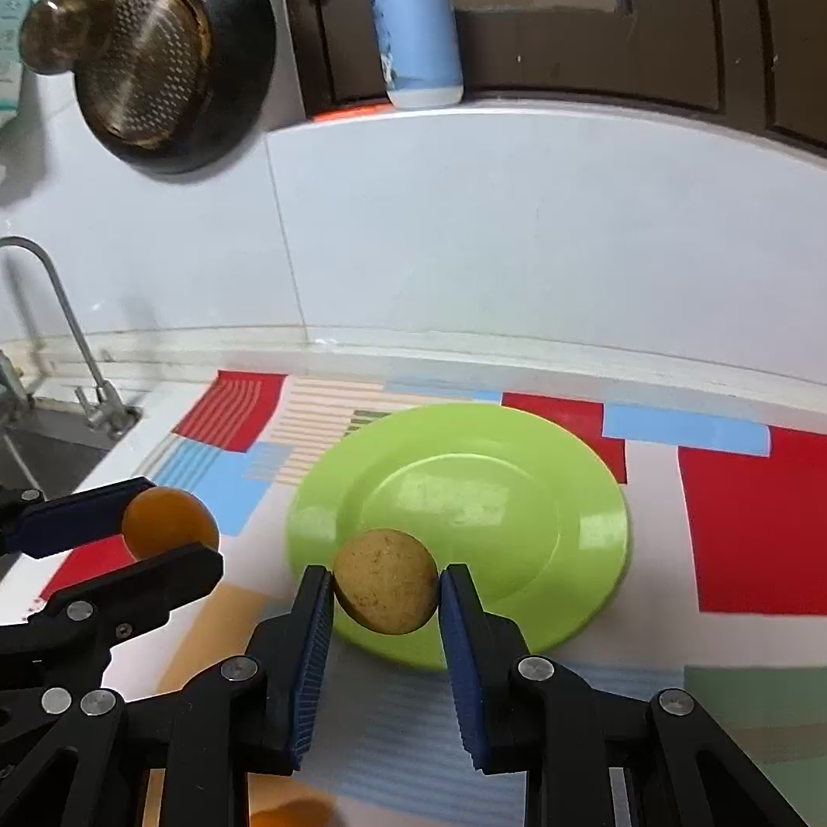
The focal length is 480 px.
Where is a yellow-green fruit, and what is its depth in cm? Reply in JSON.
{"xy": [384, 573], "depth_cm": 11.3}
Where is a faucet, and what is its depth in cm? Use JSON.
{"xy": [108, 411], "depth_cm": 45.6}
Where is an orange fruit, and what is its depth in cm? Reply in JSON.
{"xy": [160, 520], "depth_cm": 13.3}
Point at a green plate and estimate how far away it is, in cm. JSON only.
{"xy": [496, 489], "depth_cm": 32.1}
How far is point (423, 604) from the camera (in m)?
0.11
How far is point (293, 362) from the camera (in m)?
0.44
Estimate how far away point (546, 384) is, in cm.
37.0
